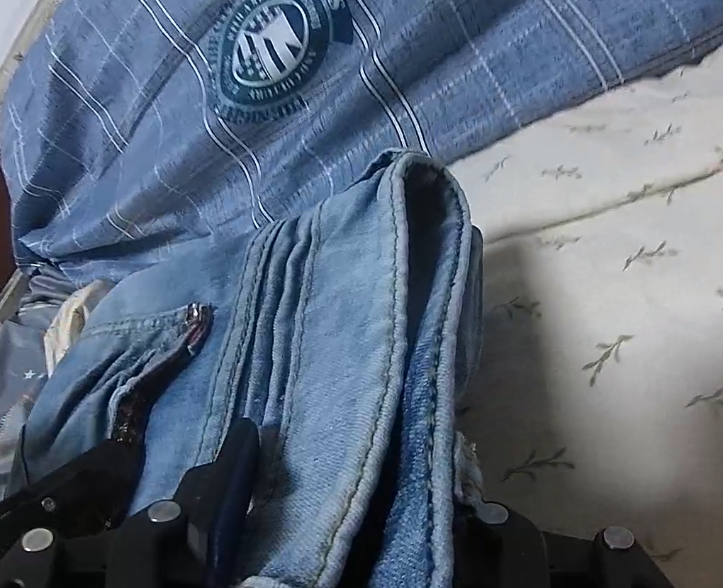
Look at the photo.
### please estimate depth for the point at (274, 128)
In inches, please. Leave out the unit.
14.0

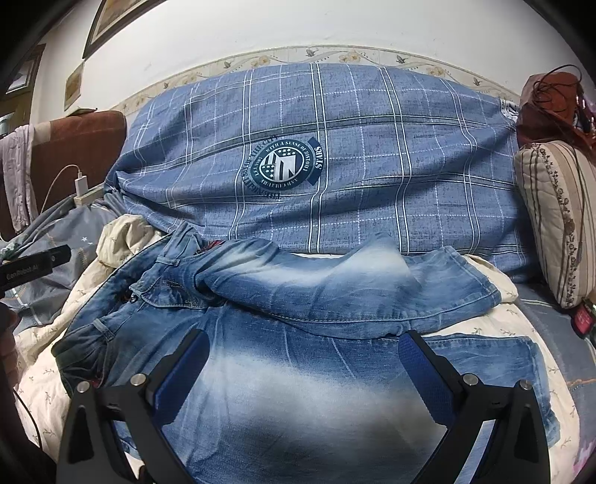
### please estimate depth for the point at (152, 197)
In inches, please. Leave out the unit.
16.1

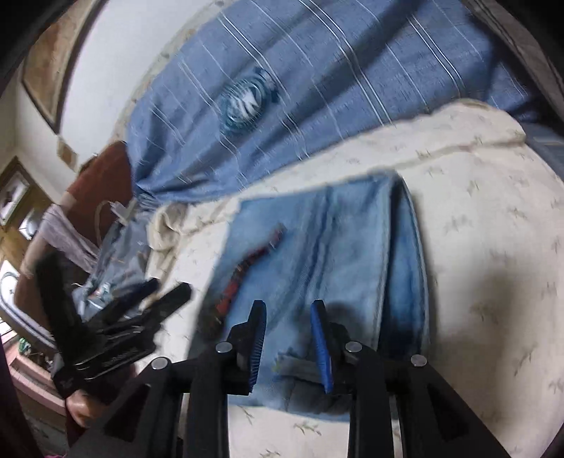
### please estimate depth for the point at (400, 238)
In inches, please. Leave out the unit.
5.8

